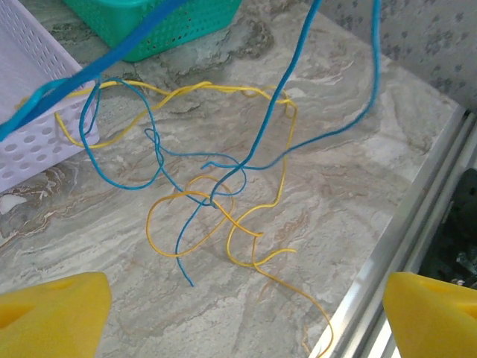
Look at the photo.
I need the offset from my fingertips to the lilac plastic basket seen at 33,60 along my own left/right, up/down and forward/back axes.

Left 24.8 cm, up 5.2 cm and forward 29.4 cm.

Quick one: lateral offset from the jaws to the teal basket seen at 112,19?

Left 14.4 cm.

Tell me the along-axis distance from the gripper's tips to the teal basket seen at 112,19.

Roughly 28.4 cm.

camera view, up or down, to get the fingers pointed at the teal basket seen at 112,19

Up.

